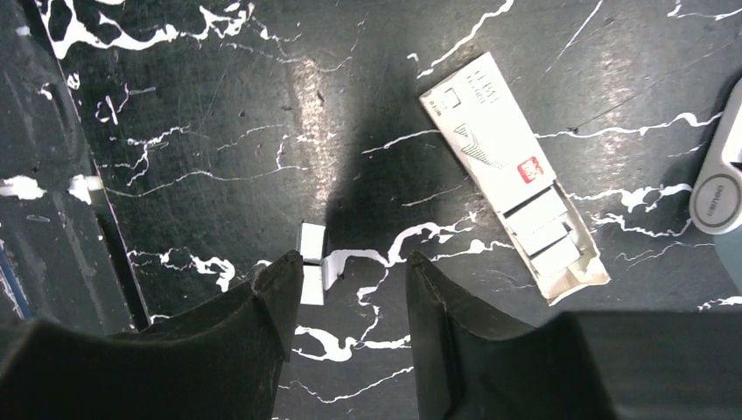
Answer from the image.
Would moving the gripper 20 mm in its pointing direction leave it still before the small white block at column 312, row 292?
No.
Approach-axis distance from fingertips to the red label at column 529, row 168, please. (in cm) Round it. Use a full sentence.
Projected onto the approach axis, the distance from the fingertips to the red label at column 529, row 168 comes to 2 cm.
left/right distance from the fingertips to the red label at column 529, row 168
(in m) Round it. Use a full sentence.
The horizontal offset in the image from the tool tip to the red label at column 529, row 168 is 0.07 m right.
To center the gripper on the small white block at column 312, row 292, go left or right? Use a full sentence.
From the hand's current position, the small white block at column 312, row 292 is to the left.
